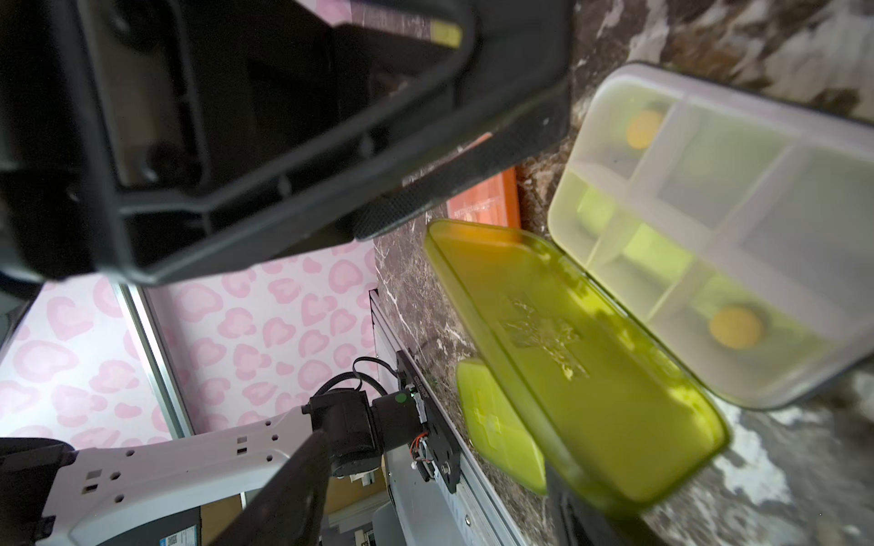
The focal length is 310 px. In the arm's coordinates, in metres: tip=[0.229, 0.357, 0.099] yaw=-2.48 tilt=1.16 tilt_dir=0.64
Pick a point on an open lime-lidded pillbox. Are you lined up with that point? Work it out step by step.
Open lime-lidded pillbox: pixel (709, 226)
Where the gripper would land if it went straight down: (638, 363)
Error right in the image ≈ 0.014 m
Error up in the image ≈ 0.062 m
Image right, in the arm's axes = (cos(yaw), sin(yaw)) = (cos(-2.48), sin(-2.48)) = (-0.789, -0.614)
Image up, in the arm's axes = (-sin(yaw), cos(yaw)) = (0.614, -0.789)
Move = error right * image right + error up * image up = 0.014 * (-0.789, -0.614) + 0.062 * (0.614, -0.789) = (0.027, -0.058) m
New position = tip + move = (0.229, 0.357) + (0.027, -0.058) = (0.256, 0.299) m
Distance to move = sqrt(0.027^2 + (-0.058)^2) = 0.064 m
Lined up (within 0.02 m)? 0.064 >= 0.02, so no
